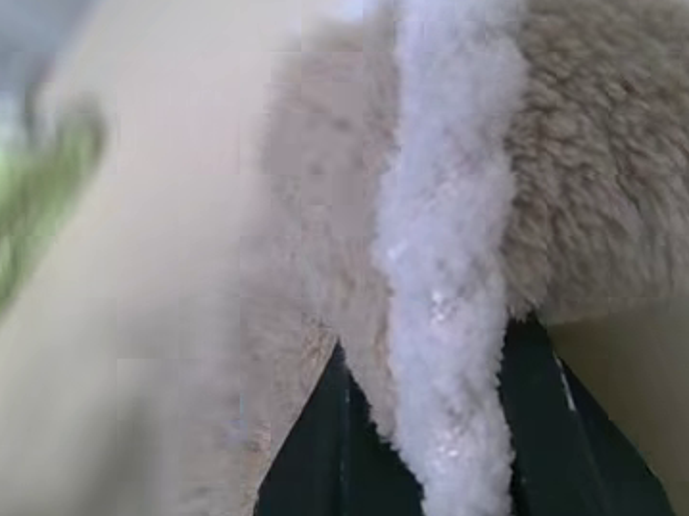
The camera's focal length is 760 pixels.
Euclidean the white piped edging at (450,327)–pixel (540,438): 1.2 centimeters
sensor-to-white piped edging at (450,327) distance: 6.3 centimeters
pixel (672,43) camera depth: 7.7 centimeters
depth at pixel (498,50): 6.7 centimeters
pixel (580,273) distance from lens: 7.6 centimeters
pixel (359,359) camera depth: 6.9 centimeters
